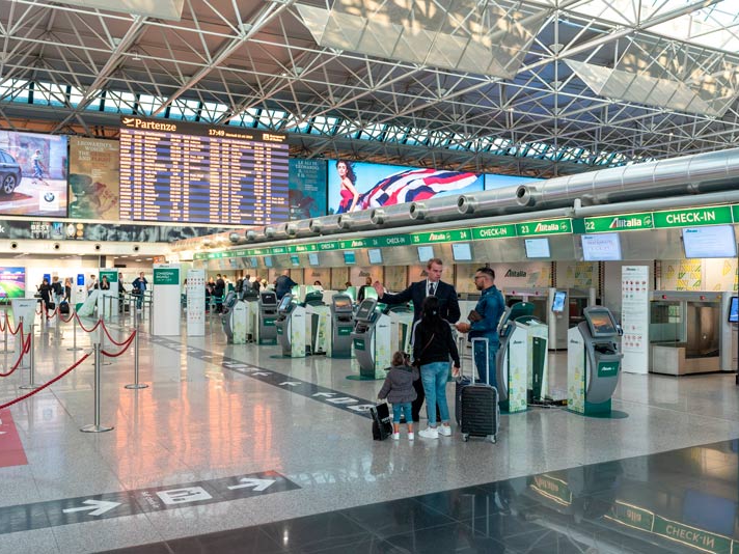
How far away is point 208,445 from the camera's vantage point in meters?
5.88

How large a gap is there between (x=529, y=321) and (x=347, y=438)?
285cm

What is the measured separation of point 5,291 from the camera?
31.2m

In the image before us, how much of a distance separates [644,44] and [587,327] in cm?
1558

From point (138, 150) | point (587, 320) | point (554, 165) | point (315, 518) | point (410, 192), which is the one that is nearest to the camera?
point (315, 518)

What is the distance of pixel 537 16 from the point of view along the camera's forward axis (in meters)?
16.2

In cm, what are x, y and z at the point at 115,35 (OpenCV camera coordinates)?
(-886, -842, 2258)

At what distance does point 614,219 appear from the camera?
11084mm

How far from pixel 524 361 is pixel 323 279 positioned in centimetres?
1681

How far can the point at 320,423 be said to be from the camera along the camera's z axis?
6.83 m

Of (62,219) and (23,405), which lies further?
(62,219)

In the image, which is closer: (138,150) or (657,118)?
(138,150)

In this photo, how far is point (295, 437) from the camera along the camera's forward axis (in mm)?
6208

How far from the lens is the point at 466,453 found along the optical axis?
571 centimetres

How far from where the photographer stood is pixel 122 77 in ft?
88.4

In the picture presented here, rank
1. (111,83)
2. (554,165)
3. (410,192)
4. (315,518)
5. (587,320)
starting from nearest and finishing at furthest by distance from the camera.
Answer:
(315,518)
(587,320)
(111,83)
(410,192)
(554,165)

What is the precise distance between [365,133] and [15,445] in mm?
33019

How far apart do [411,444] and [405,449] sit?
20 cm

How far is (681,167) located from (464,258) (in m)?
5.82

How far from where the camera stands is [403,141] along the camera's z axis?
38725mm

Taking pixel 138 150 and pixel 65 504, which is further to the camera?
pixel 138 150

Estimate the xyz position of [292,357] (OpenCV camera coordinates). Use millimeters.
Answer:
(-1504, 1562, 12626)

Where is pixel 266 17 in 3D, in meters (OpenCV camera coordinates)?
(-2.80, -7.04, 17.60)
